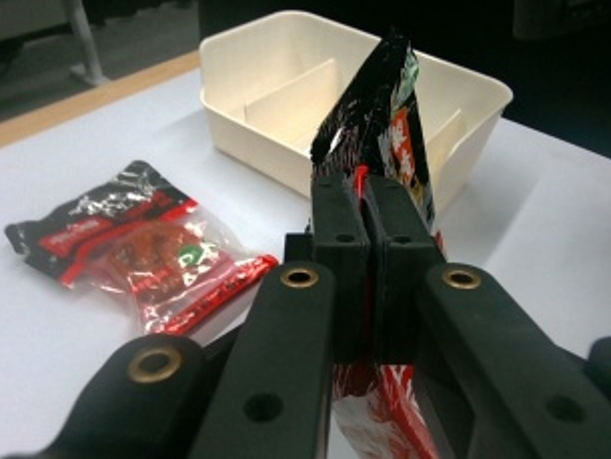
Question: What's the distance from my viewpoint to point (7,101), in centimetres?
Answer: About 169.1 cm

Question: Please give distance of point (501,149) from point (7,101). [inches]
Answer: About 73.7 in

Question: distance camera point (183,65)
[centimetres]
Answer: About 55.4 cm

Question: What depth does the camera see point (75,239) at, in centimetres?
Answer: About 30.0 cm

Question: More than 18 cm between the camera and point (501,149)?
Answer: Yes

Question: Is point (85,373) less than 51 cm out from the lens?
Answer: Yes

